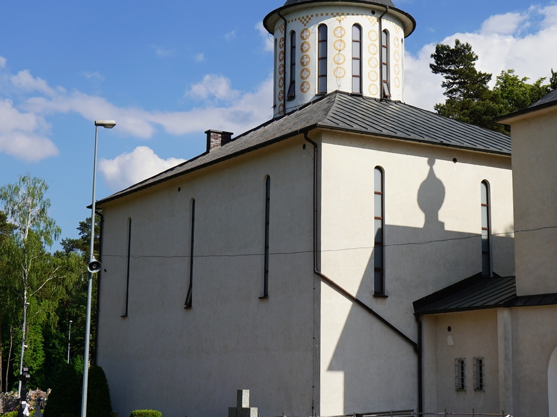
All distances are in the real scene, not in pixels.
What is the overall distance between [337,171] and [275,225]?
2381 mm

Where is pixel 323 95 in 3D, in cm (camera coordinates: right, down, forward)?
(134, -334, 2876)

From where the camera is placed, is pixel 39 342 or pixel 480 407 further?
pixel 39 342

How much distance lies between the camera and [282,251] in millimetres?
24057

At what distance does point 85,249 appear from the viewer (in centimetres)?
7610

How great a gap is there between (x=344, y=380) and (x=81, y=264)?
3775cm

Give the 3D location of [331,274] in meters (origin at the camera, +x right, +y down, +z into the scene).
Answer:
(1.22, 1.49, 22.59)

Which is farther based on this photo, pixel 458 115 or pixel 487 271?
pixel 458 115

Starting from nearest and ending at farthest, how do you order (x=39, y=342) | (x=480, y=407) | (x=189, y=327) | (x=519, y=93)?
1. (x=480, y=407)
2. (x=189, y=327)
3. (x=519, y=93)
4. (x=39, y=342)

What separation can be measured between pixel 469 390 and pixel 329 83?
10.7m

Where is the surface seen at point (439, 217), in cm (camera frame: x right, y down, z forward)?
(404, 23, 2457)

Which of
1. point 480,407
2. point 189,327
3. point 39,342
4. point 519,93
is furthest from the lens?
point 39,342

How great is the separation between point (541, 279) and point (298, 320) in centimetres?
570

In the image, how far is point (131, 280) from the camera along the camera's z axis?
32792mm

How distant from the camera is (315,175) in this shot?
75.3ft

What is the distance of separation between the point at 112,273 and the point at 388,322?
1418cm

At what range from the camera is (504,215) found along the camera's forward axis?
25711 mm

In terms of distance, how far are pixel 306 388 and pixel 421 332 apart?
3.15 metres

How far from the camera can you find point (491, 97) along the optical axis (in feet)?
148

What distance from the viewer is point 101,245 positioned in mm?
36363

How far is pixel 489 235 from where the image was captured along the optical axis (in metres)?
25.3

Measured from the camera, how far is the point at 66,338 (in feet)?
225
